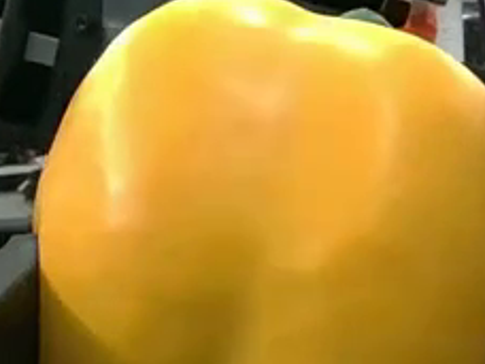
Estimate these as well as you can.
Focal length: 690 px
The pepper at column 277, row 260 is at a depth of seventy-nine millimetres.
The z-distance from the camera to the spot at pixel column 339, row 135 is eighty millimetres.
Between the spot at pixel column 202, row 167 and the spot at pixel column 373, row 9, the one that comes first in depth is the spot at pixel column 202, row 167.
Along the camera's viewing axis, the spot at pixel column 473, row 192 is eighty-two millimetres out.
The range from the camera to the spot at pixel column 50, row 358 is ninety millimetres.
The spot at pixel column 375, row 156 appears at a camera distance of seventy-nine millimetres.
The camera sees the spot at pixel column 215, row 322 at a depth of eighty millimetres.
